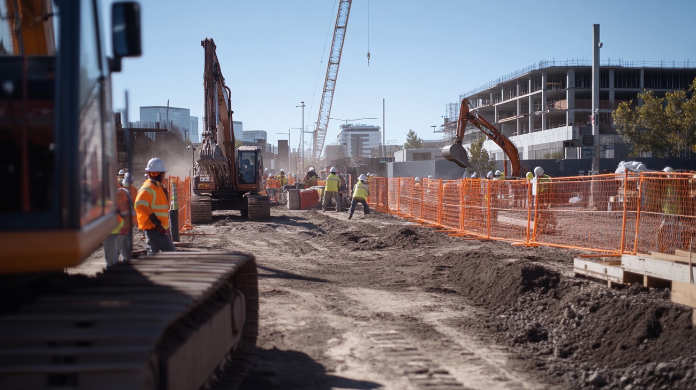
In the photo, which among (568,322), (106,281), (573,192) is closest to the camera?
(106,281)

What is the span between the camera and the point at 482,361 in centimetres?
635

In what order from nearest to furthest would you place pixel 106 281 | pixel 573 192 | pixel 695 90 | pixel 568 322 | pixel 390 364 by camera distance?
pixel 106 281 → pixel 390 364 → pixel 568 322 → pixel 573 192 → pixel 695 90

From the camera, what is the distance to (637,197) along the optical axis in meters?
11.2

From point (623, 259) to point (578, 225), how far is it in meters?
5.66

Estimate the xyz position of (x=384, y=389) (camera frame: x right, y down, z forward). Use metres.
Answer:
(0.31, 1.68, 5.37)

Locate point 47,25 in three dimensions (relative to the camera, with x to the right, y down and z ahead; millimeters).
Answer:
(-2151, -1213, 4457)

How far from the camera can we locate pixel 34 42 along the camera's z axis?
4566mm

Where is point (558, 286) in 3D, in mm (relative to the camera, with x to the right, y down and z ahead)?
(2970, 1294, 8789)

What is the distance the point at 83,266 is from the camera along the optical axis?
39.9ft

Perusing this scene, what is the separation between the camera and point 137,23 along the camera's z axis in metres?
3.54

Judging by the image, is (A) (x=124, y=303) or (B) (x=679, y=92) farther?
(B) (x=679, y=92)

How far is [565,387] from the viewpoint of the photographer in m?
5.77

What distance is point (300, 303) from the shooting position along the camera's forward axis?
8.95 metres

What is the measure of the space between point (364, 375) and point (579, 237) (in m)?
9.14

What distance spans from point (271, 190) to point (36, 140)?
33576 millimetres

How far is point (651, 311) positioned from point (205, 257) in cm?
478

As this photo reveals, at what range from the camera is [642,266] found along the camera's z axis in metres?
7.83

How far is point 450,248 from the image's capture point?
1445 centimetres

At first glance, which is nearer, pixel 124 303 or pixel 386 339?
pixel 124 303

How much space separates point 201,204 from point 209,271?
1716cm

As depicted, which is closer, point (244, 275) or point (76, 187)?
point (76, 187)

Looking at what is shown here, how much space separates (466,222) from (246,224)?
755 centimetres
